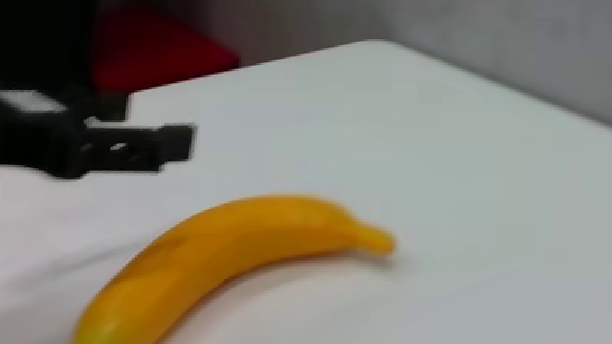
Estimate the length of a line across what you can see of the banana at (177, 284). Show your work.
True size ≈ 16.5 cm
Edge pixels: (76, 330), (346, 210)
Size in the image = √((346 - 76)² + (330 - 210)²) = 295 px
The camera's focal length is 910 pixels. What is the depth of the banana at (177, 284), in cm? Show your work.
Distance from the camera = focal length · true size / size in the image = 910 · 16.5 / 295 = 50.9 cm
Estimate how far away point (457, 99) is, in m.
0.78
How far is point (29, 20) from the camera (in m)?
1.18
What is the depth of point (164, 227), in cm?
57.8
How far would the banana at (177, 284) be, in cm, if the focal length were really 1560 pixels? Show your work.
Distance from the camera = focal length · true size / size in the image = 1560 · 16.5 / 295 = 87.3 cm
